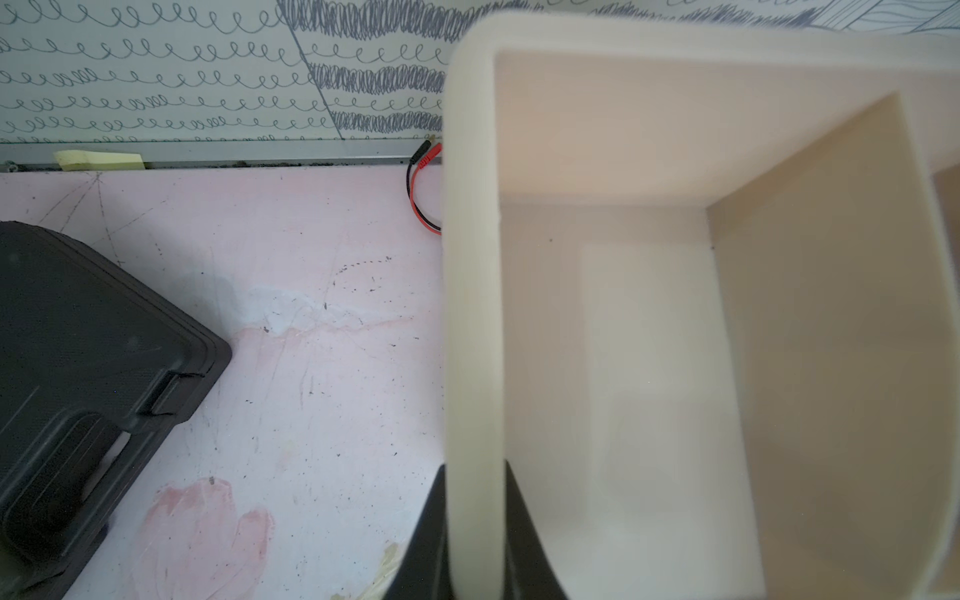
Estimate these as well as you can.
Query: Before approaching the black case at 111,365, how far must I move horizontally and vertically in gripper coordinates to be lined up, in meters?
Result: 0.263 m left, 0.067 m down
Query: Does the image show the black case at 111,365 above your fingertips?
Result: yes
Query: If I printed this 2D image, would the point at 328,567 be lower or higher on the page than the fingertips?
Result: lower
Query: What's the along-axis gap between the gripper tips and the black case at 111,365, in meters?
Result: roughly 0.133 m
